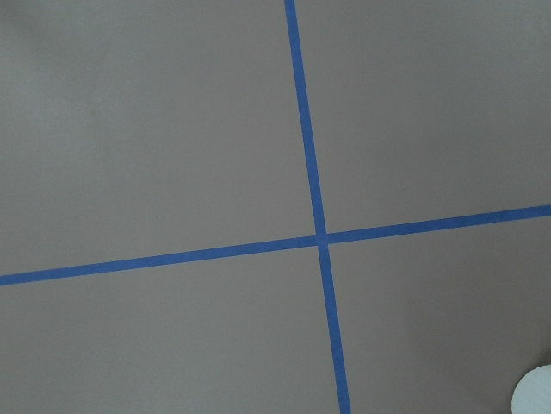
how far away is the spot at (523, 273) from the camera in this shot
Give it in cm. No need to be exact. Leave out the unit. 36
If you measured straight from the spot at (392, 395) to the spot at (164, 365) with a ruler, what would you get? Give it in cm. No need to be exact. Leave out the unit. 21
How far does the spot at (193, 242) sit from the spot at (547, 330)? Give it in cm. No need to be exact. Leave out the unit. 33
